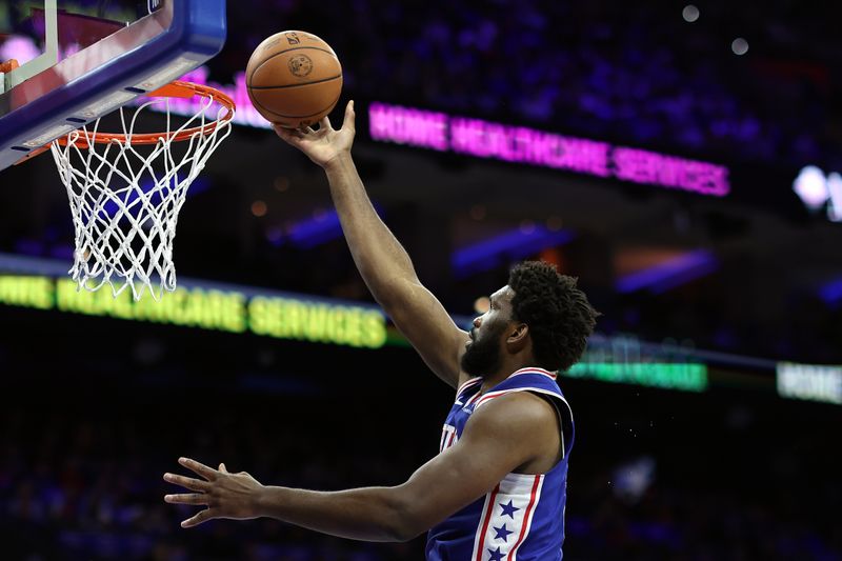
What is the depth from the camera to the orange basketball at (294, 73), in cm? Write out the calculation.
Opposite edges: (294, 30), (294, 127)
Physical size across the view ≈ 28.5 cm
Size in the image = 127 − 30 = 97 px
Focal length ≈ 2460 px
Distance from the camera = focal length × physical size / size in the image = 2460 × 28.5 / 97 = 722.8 cm
